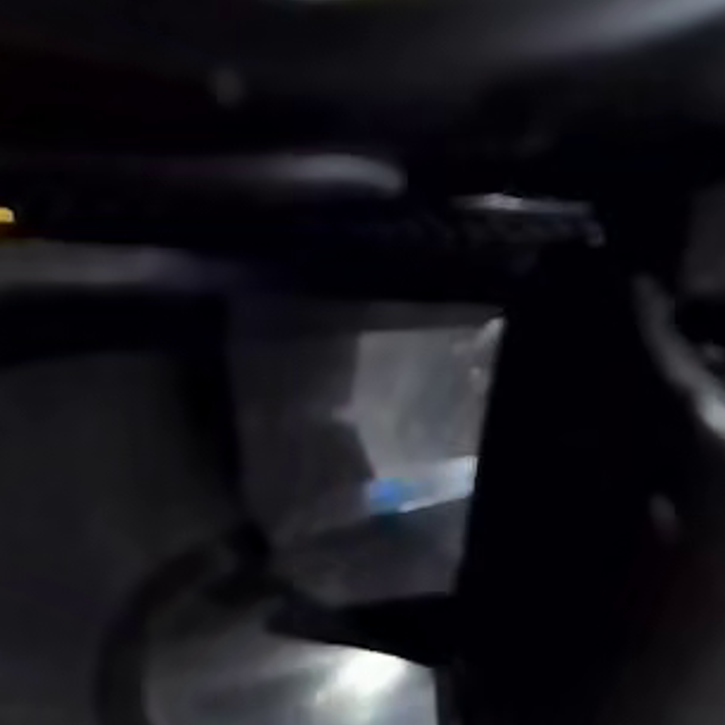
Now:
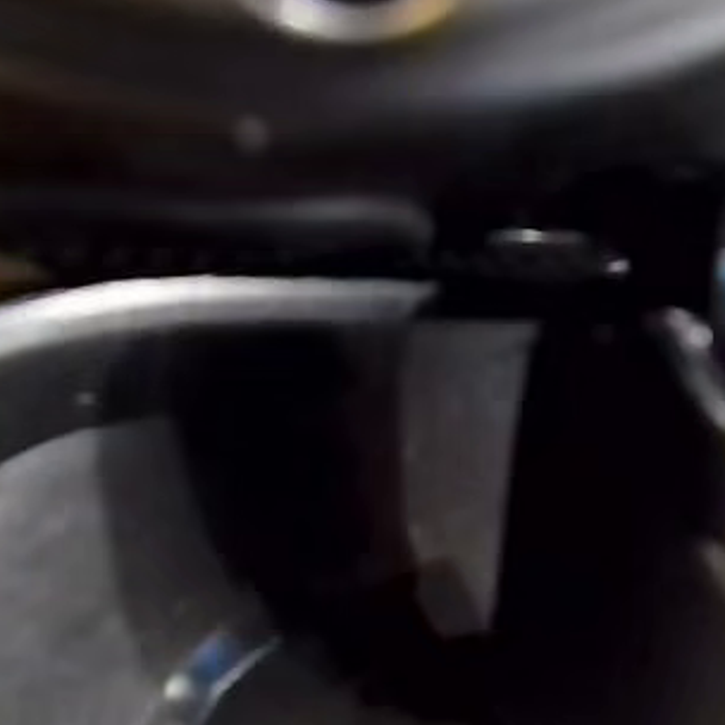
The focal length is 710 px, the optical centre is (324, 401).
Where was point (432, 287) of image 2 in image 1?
moved
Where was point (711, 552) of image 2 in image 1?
on the gripper
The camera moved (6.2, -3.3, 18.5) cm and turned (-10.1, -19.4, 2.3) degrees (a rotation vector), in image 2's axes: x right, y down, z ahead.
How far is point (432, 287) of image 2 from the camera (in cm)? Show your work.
Same point in image 1: it moved, so can't triangulate
Depth by eye ~ 4.4 cm
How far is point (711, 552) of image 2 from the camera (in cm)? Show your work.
Same point in image 1: it moves with the camera, so can't triangulate
Depth by eye ~ 3.1 cm
